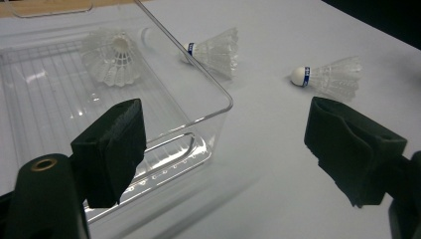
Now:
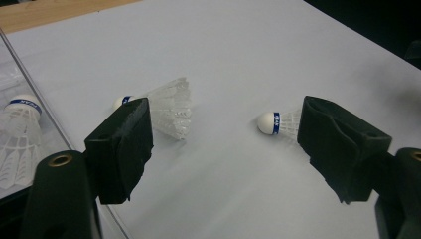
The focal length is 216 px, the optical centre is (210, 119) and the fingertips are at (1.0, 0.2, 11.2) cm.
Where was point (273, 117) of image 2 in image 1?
[304, 70]
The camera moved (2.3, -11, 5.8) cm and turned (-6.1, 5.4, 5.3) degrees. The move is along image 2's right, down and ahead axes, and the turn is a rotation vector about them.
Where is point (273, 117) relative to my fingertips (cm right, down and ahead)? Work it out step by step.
In image 1: (304, 70)
Lens distortion: small
Without the rotation = (304, 70) rotated by (6.1, -5.4, -5.3) degrees = (277, 40)
Parallax in y = 40 - 117 = -77 px
Pixels from centre = 40 - 119 = -79 px
Depth = (focal length * move down - pixels from centre * move ahead) / parallax = (216 * (-11) - (-79) * 5.8) / (-77) = (-2376 - (-458.2)) / (-77) = -1917.8 / (-77) = 24.9 cm
Right of the camera = (x - centre x) * depth / focal length = (273 - 210) * 24.9 / 216 = 7.3 cm
Down from the camera = (y - centre y) * depth / focal length = (117 - 119) * 24.9 / 216 = -0.2 cm
Offset = (right, down, depth) - fingertips = (7.3, -0.2, 24.9) - (1.0, 0.2, 11.2) = (6.3, -0.4, 13.7) cm
If I closed now, would that point be between the fingertips? no
